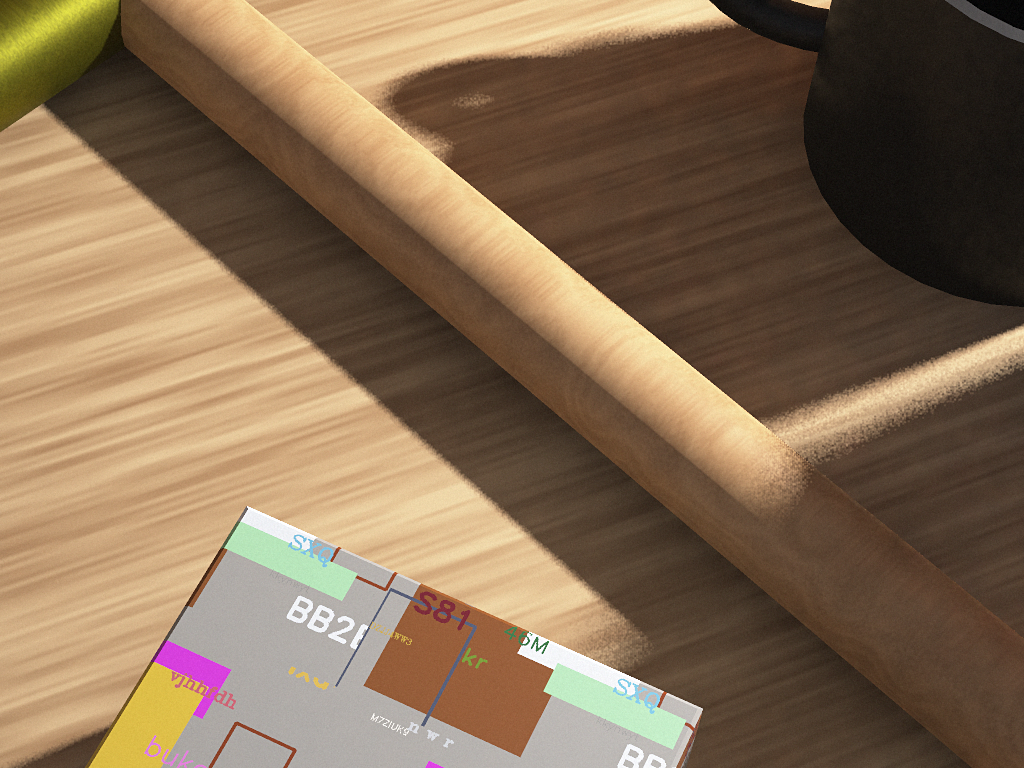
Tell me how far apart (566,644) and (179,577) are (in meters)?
0.077

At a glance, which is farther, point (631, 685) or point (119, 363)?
point (119, 363)

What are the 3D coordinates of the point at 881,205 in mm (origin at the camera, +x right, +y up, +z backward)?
(79, 38, -496)

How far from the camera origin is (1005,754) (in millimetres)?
425

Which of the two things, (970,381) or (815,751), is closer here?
(815,751)

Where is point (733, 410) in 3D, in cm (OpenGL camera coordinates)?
(4.4, -0.5, -45.7)

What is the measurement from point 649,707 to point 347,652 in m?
0.050

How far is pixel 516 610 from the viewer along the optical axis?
1.500 ft

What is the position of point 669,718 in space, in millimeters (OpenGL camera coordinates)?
(26, -55, -378)

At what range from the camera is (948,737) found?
0.432 meters

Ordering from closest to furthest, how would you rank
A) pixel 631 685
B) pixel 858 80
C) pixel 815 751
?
pixel 631 685
pixel 815 751
pixel 858 80

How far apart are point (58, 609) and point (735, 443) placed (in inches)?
5.34

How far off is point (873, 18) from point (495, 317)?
0.317 ft

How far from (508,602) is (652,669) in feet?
0.103

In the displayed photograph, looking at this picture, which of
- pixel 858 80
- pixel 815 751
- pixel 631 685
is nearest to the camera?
pixel 631 685

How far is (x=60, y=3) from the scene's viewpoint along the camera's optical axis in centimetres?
50.2

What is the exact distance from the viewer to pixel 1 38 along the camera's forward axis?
1.626ft

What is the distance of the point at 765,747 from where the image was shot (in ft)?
1.457

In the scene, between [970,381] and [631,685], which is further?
[970,381]

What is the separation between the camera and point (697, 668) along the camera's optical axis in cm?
45.2

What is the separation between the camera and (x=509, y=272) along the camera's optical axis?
0.470m

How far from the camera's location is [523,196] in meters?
0.512
